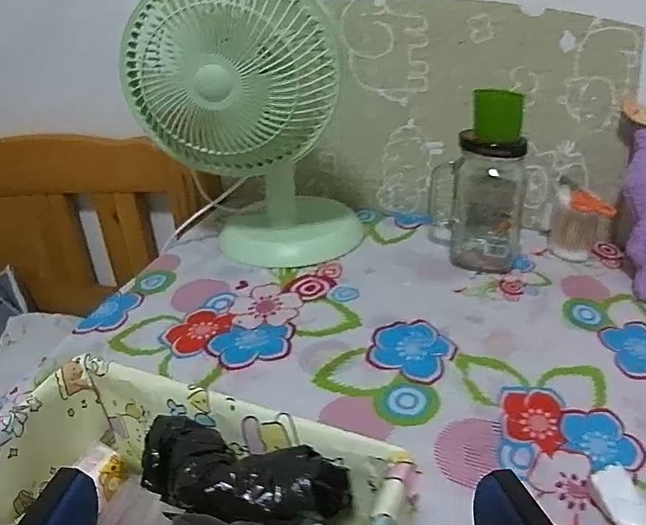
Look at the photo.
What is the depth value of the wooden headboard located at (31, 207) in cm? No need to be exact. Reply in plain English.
The wooden headboard located at (31, 207) appears at a camera distance of 85 centimeters.
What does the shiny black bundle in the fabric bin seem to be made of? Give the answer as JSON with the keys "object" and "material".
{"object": "black bundle", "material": "plastic"}
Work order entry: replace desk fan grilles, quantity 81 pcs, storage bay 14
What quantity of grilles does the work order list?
The work order lists 81 pcs.
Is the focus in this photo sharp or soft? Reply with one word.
Soft
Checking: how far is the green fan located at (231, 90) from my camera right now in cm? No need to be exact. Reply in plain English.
The camera depth at the green fan located at (231, 90) is 43 centimeters.
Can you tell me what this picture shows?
A pale green fan, a clear mug-style jar and a small container stand on a flower-patterned cloth, with a patterned fabric bin holding black plastic in front and a wooden headboard behind.
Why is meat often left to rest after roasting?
So it keeps its juices
